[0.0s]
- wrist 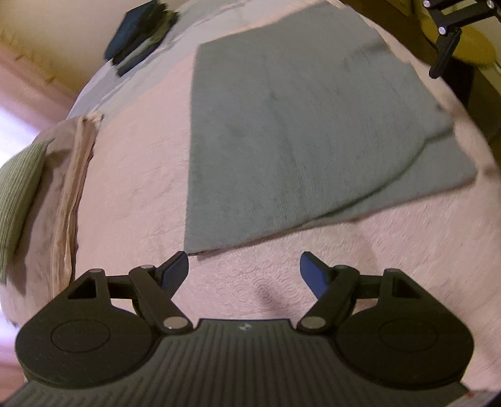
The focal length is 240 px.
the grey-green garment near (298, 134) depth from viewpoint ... 9 inches
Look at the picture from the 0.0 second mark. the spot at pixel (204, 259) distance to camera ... 10 inches
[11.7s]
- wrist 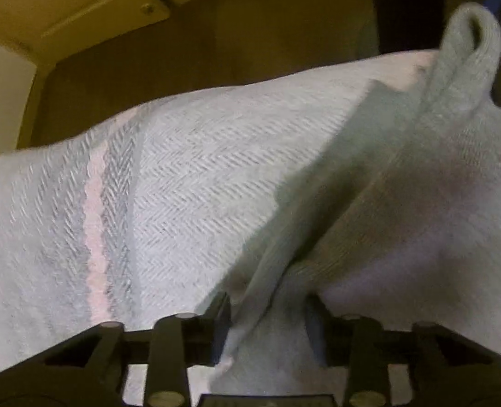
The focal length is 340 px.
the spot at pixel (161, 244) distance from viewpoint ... 10 inches
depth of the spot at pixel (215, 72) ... 45 inches
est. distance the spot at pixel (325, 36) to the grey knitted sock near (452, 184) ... 40 inches
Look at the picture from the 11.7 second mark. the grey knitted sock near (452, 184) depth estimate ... 6 inches
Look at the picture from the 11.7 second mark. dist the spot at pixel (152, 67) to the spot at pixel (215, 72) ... 13 inches
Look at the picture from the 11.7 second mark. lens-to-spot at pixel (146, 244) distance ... 11 inches
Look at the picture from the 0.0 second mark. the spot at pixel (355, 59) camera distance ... 9 inches
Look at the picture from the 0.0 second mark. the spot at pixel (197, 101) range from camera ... 13 inches
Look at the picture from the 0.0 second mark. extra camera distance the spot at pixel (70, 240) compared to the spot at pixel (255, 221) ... 9 inches
